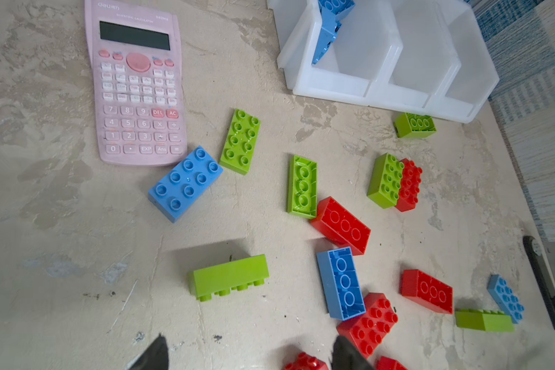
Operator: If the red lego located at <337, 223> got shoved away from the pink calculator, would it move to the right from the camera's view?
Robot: yes
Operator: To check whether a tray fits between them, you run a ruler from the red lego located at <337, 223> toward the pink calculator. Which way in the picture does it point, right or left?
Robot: left
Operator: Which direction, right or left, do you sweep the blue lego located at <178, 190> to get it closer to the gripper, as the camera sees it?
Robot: right
